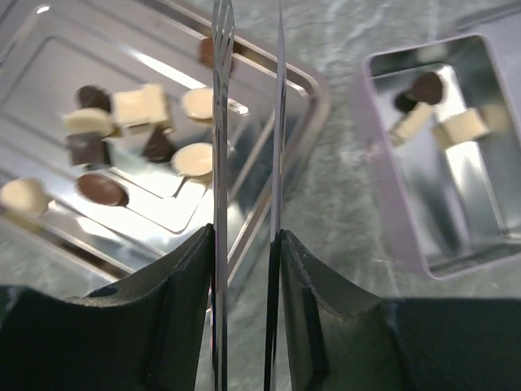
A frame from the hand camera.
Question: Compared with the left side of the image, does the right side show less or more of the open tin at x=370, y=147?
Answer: More.

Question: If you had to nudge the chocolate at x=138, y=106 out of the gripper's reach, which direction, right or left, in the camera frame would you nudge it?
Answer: Left.

